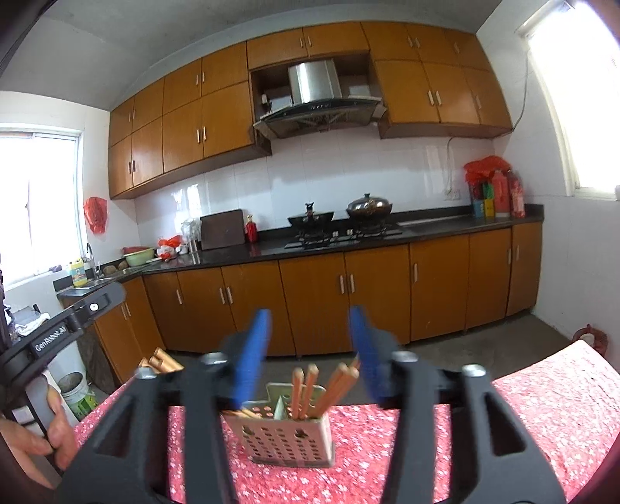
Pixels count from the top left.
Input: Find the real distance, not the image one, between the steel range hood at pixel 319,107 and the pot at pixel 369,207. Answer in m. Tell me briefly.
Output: Best guess: 0.72 metres.
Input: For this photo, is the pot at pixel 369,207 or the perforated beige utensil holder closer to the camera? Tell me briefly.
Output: The nearer one is the perforated beige utensil holder.
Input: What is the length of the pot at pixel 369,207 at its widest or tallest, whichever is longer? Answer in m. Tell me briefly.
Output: I make the pot at pixel 369,207 about 0.29 metres.
